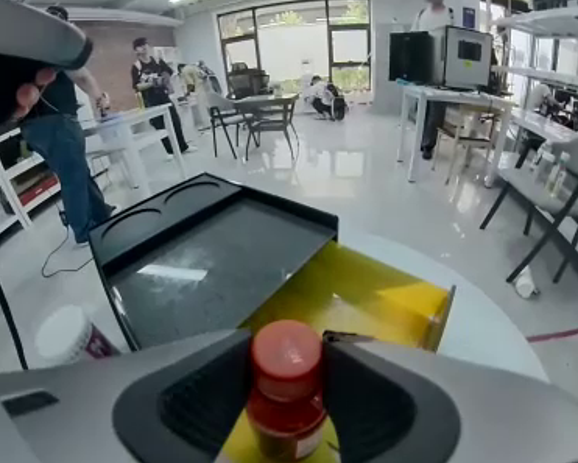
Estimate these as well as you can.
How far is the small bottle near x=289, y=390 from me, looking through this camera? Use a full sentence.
The depth of the small bottle near x=289, y=390 is 0.09 m.

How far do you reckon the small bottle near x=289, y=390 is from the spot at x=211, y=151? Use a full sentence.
The vector from the small bottle near x=289, y=390 to the spot at x=211, y=151 has a length of 3.46 m.

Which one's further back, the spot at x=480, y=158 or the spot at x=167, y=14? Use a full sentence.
Of the two, the spot at x=480, y=158 and the spot at x=167, y=14, the farther is the spot at x=167, y=14.

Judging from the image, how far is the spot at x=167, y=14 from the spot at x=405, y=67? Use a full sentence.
The estimated distance from the spot at x=405, y=67 to the spot at x=167, y=14 is 5.56 m.

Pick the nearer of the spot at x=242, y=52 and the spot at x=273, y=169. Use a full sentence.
Checking the spot at x=242, y=52 against the spot at x=273, y=169, the one with less depth is the spot at x=273, y=169.

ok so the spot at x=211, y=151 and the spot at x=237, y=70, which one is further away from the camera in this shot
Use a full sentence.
Given the spot at x=211, y=151 and the spot at x=237, y=70, the farther one from the lens is the spot at x=237, y=70.

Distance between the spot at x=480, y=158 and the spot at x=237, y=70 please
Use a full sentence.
A string stretched from the spot at x=480, y=158 to the spot at x=237, y=70 would measure 4.50 m.

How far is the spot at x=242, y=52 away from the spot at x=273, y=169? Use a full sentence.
Taking depth into account, the spot at x=242, y=52 and the spot at x=273, y=169 are 4.14 m apart.

